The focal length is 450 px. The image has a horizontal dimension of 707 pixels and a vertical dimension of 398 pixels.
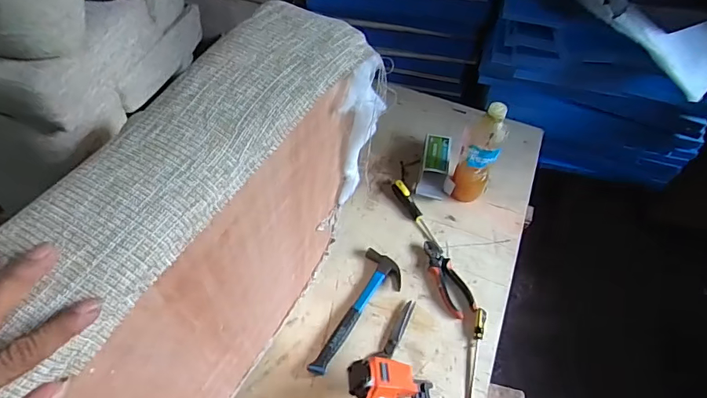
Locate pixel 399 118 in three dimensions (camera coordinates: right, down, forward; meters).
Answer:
(0.131, -0.227, 1.255)

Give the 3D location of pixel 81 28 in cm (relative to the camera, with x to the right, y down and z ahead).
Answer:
(-52.3, -32.9, 88.5)

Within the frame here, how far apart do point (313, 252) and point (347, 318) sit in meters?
0.16

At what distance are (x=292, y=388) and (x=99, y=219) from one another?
56.2 cm

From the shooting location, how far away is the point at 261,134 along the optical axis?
1.385 ft

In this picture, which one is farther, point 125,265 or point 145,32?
point 145,32

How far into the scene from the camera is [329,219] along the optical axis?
0.78 metres

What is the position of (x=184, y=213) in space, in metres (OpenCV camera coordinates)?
(-0.139, 0.012, 0.378)

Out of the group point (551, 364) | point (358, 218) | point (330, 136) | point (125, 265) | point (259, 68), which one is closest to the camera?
point (125, 265)

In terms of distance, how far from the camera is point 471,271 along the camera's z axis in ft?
3.06

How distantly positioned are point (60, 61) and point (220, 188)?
0.71 meters

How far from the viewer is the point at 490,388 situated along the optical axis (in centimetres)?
81.5

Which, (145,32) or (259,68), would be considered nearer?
(259,68)

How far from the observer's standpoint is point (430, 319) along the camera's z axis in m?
0.88

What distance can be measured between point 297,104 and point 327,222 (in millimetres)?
363

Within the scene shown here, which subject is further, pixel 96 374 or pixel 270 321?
pixel 270 321

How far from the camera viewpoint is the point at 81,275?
13.21 inches

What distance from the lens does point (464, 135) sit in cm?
91.3

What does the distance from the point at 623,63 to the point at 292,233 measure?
2.480 ft

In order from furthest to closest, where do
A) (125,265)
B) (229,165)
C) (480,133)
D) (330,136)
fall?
(480,133) → (330,136) → (229,165) → (125,265)

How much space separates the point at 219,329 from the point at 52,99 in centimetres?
61.4

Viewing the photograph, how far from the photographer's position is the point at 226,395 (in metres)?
0.74

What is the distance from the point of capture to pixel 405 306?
88.8 cm
